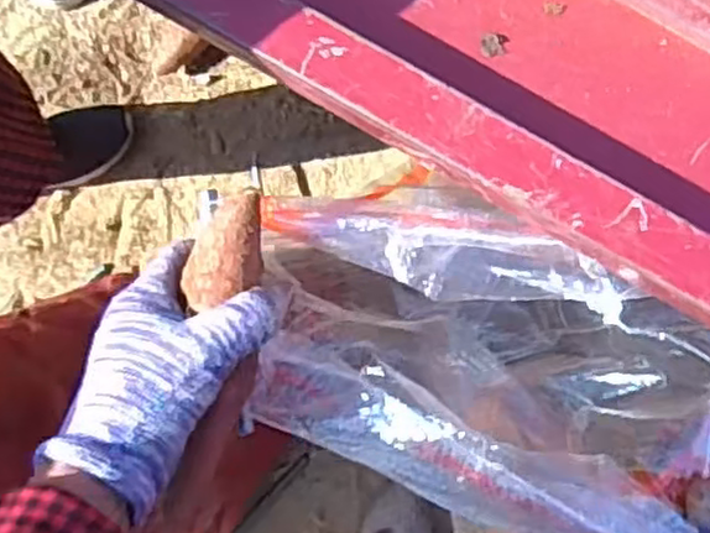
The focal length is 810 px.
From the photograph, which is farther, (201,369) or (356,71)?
(356,71)

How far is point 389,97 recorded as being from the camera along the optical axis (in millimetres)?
448

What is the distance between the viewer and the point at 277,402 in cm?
48.4

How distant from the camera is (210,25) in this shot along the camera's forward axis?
461 mm

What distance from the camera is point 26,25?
4.346 feet

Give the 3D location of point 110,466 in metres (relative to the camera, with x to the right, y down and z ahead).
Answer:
(-0.099, 0.082, 0.390)

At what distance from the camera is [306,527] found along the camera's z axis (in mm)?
1256

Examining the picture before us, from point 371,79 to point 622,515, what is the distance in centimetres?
27.2

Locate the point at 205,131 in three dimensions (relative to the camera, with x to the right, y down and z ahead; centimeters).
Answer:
(-21.7, -20.9, 128.9)

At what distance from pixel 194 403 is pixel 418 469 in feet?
0.412

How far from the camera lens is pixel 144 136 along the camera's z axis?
51.28 inches

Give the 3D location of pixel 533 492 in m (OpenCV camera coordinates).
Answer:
(0.097, 0.119, 0.439)

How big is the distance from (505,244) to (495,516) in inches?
6.10

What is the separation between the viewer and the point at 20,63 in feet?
4.335

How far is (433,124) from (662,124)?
5.96 inches

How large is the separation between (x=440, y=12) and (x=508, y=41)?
46 millimetres

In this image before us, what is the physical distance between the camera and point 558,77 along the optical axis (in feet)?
1.585

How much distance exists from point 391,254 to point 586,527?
18.0 centimetres

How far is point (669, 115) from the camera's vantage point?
0.476 meters
